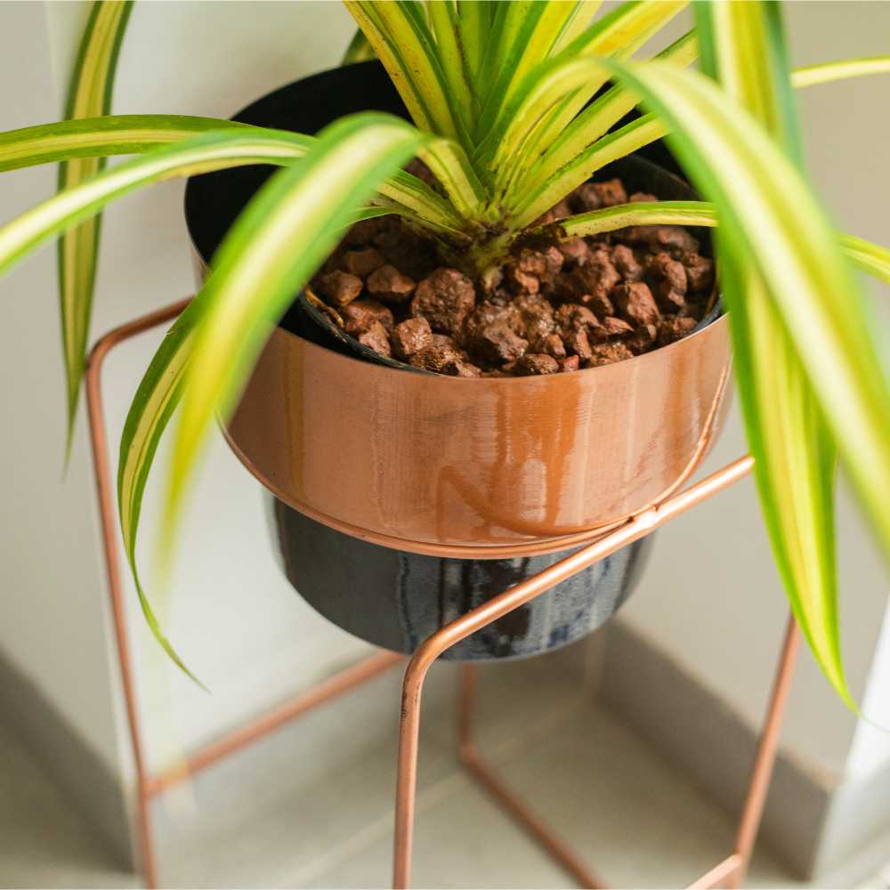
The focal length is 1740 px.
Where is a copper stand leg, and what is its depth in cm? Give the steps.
Position in the image: (116, 568)
Endpoints: (111, 332), (147, 884)
Size in pixels = sqrt((147 - 111)^2 + (884 - 332)^2) = 553 px
True size: about 22.4 cm
Depth = focal length * true size / size in pixels = 1740 * 22.4 / 553 = 70.5 cm
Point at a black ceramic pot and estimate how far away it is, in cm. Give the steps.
Position in the image: (363, 565)
Endpoints: (296, 84), (479, 659)
Size in pixels = sqrt((479 - 296)^2 + (659 - 84)^2) = 603 px
True size: about 22.4 cm
Depth = focal length * true size / size in pixels = 1740 * 22.4 / 603 = 64.6 cm
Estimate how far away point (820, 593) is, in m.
0.500
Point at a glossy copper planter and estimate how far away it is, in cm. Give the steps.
Position in the image: (453, 446)
Endpoints: (186, 210), (631, 570)
Size in pixels = sqrt((631 - 186)^2 + (570 - 210)^2) = 572 px
True size: about 18.9 cm
Depth = focal length * true size / size in pixels = 1740 * 18.9 / 572 = 57.5 cm
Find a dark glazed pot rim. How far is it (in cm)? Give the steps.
Position in the image: (393, 105)
Endpoints: (193, 176), (709, 238)
Size in pixels = sqrt((709 - 193)^2 + (238 - 176)^2) = 520 px
True size: about 19.5 cm
Depth = focal length * true size / size in pixels = 1740 * 19.5 / 520 = 65.2 cm
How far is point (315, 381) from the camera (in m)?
0.555
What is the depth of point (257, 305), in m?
0.422
